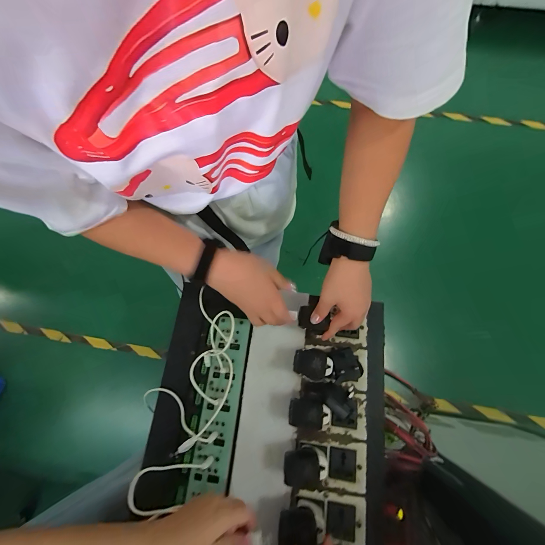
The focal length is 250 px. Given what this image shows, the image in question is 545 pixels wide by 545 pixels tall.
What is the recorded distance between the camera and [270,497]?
368 millimetres

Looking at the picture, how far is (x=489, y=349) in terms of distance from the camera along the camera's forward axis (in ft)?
3.171

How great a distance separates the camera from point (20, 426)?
1.178m

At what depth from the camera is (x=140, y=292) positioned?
4.274 ft

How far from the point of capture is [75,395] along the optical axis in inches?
53.97

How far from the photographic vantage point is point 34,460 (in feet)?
3.826

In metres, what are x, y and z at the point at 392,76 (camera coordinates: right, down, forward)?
(0.107, -0.175, 0.222)

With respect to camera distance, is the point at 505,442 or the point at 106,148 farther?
the point at 505,442

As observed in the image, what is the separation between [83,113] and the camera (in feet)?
0.535

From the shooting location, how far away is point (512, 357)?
903mm

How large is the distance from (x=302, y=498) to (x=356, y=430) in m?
0.127

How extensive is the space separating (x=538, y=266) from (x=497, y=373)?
1.447ft

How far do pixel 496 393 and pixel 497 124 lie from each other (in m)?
1.594

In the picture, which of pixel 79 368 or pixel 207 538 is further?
pixel 79 368

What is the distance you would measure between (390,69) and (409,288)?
3.883ft

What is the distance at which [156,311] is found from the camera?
51.03 inches

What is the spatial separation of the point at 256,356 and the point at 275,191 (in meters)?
0.288

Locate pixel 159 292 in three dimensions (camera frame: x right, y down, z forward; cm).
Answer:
(-60.6, 10.5, 134.0)

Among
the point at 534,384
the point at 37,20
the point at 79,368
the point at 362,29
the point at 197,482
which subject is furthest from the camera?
the point at 79,368

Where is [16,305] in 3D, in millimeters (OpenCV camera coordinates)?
(-1343, 172, 1311)

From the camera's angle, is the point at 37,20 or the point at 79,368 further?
the point at 79,368

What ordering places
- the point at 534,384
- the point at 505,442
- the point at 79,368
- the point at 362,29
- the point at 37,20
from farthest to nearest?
the point at 79,368 → the point at 505,442 → the point at 534,384 → the point at 362,29 → the point at 37,20

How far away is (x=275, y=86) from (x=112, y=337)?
1.370m
